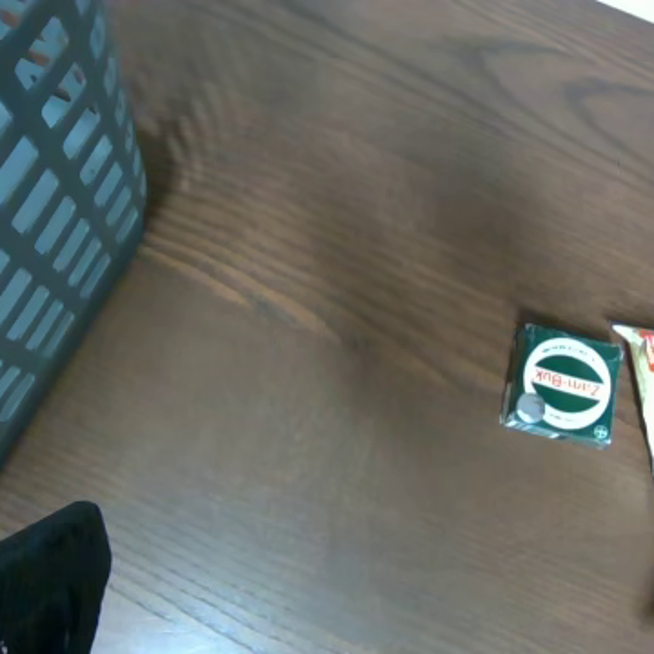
- Would a 17 centimetres advance of the TCP along its approach vector fall short of the green packet at (562, 369)? Answer yes or no.
- yes
- Looking at the image, does the green packet at (562, 369) sit to the right of the end effector? Answer yes or no.
- yes
